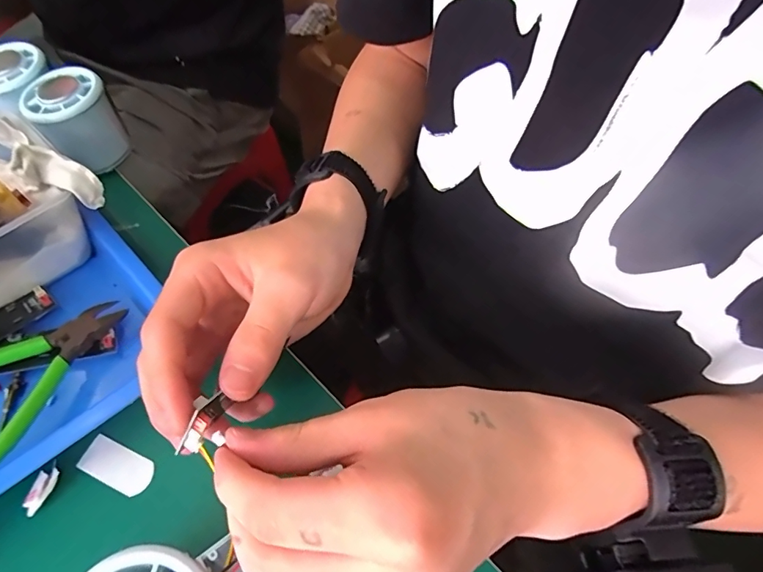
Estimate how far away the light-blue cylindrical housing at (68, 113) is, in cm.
34.5
